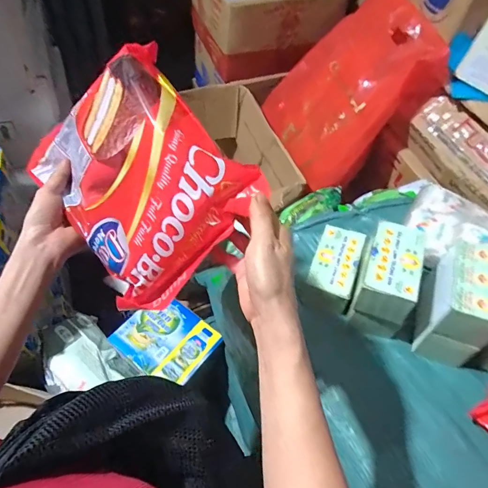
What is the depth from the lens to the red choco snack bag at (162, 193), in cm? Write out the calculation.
Opposite edges: (76, 103), (203, 260)
Real span parallel to the image plane ≈ 21.9 cm
Apparent span = sqrt((203 - 76)^2 + (260 - 103)^2) = 202 px
Focal length ≈ 370 px
Depth = focal length * real span / apparent span = 370 * 21.9 / 202 = 40.1 cm
